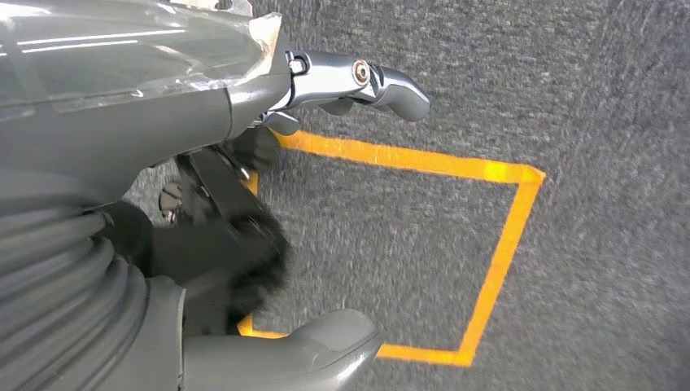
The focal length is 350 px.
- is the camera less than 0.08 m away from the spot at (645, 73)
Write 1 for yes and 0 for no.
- 0
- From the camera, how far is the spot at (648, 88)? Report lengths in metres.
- 0.189 m
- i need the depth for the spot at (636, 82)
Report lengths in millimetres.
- 188 mm
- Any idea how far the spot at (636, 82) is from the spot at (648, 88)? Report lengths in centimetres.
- 0.7 cm
